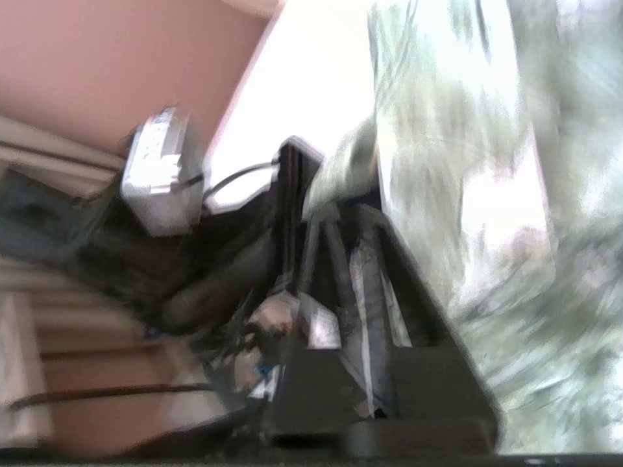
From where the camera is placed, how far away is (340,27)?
2.321 ft

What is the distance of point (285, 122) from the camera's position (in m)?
0.73

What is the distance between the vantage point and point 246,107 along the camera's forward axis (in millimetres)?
805

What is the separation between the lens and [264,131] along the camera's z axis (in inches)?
29.83

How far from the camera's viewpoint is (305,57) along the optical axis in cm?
73.9

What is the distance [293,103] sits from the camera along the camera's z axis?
731 millimetres

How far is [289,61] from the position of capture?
0.76 m
